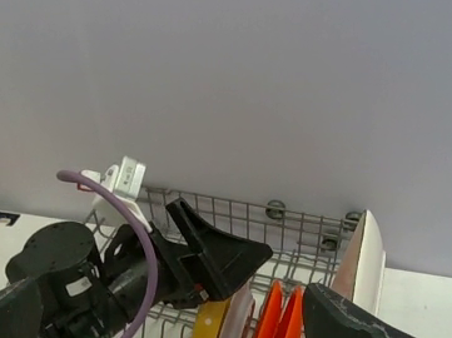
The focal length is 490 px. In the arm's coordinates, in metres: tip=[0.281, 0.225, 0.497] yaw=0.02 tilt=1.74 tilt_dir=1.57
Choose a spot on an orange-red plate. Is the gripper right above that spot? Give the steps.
Orange-red plate: at (269, 317)
Spot straight below the gripper: below the image
Error right in the image ≈ 0.055 m
Error up in the image ≈ 0.258 m
Image right, in the arm's axes = (cos(yaw), sin(yaw)) = (cos(0.02), sin(0.02)) = (1.000, 0.020)
Image up, in the arm's axes = (-sin(yaw), cos(yaw)) = (-0.020, 1.000)
Move = error right * image right + error up * image up = 0.055 * (1.000, 0.020) + 0.258 * (-0.020, 1.000) = (0.050, 0.259) m
New position = tip + move = (0.281, 0.225) + (0.050, 0.259) = (0.331, 0.484) m
Length of the move = sqrt(0.050^2 + 0.259^2) = 0.264 m
Lined up (within 0.02 m)? 0.264 >= 0.02, so no
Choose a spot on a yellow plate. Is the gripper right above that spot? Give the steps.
Yellow plate: at (210, 314)
Spot straight below the gripper: below the image
Error right in the image ≈ -0.010 m
Error up in the image ≈ 0.253 m
Image right, in the arm's axes = (cos(yaw), sin(yaw)) = (cos(0.02), sin(0.02)) = (1.000, 0.020)
Image up, in the arm's axes = (-sin(yaw), cos(yaw)) = (-0.020, 1.000)
Move = error right * image right + error up * image up = -0.010 * (1.000, 0.020) + 0.253 * (-0.020, 1.000) = (-0.015, 0.253) m
New position = tip + move = (0.281, 0.225) + (-0.015, 0.253) = (0.266, 0.478) m
Length of the move = sqrt((-0.015)^2 + 0.253^2) = 0.253 m
Lined up (within 0.02 m)? 0.253 >= 0.02, so no
